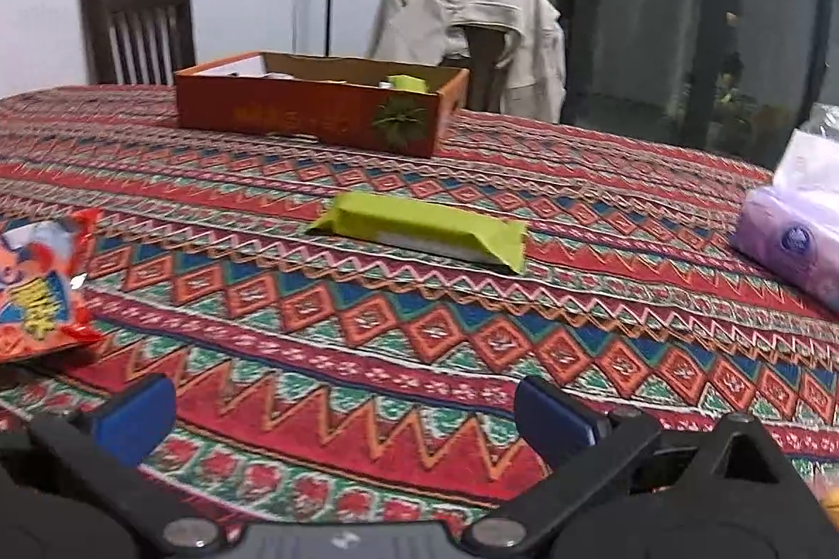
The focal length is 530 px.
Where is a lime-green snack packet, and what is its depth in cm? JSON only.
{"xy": [363, 215], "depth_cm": 36.1}
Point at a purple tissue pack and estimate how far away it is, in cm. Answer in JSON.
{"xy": [786, 225], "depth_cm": 32.5}
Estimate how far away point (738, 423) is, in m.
0.075
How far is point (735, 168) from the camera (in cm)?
62.0
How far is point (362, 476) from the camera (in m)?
0.192
